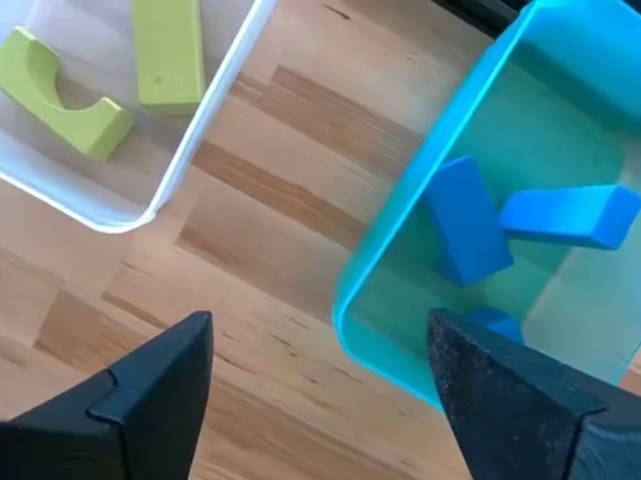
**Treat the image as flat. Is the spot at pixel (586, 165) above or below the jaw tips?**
above

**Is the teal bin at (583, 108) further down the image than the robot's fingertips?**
no

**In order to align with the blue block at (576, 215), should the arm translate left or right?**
right

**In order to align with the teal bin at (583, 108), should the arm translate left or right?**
right

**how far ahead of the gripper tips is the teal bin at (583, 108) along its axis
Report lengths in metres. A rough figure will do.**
0.17 metres

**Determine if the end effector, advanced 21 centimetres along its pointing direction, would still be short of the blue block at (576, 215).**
no

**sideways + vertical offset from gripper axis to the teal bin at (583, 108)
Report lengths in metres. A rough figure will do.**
right: 0.16 metres, then up: 0.04 metres

